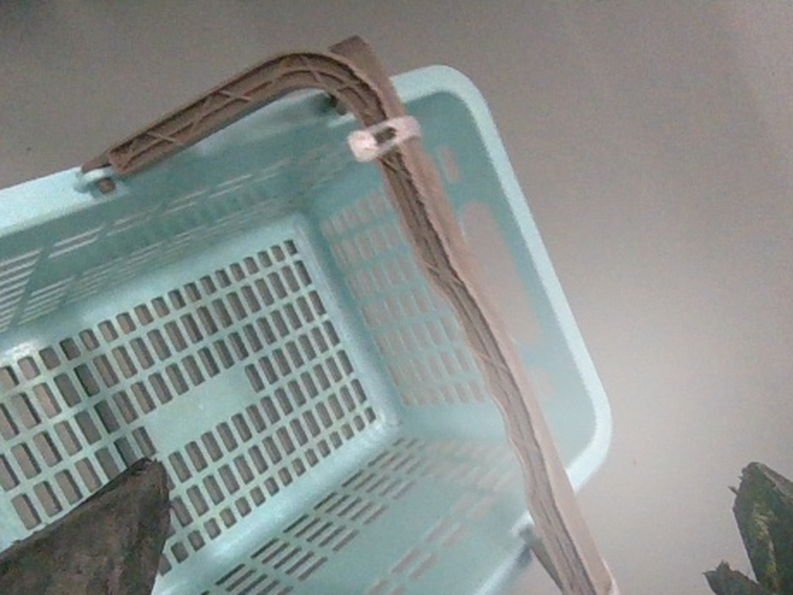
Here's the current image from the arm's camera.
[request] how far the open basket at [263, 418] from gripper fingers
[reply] 43.1 centimeters
